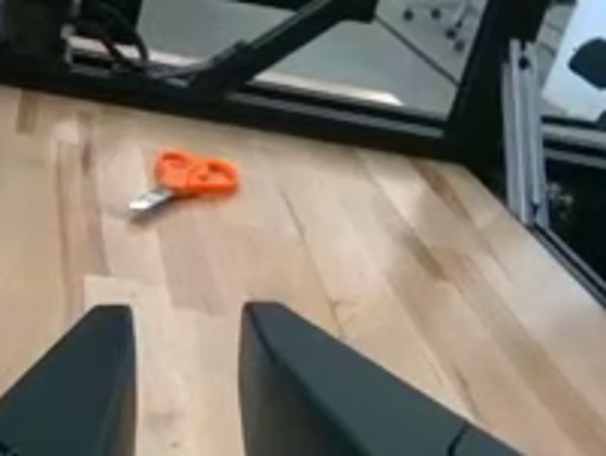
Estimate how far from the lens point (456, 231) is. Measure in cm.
69.4 cm.

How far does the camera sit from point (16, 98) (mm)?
694 mm.

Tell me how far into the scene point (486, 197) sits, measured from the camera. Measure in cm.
78.1 cm.

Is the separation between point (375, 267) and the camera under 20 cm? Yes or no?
No.

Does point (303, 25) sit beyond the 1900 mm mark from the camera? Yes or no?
No.

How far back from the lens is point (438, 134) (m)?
0.826 m.

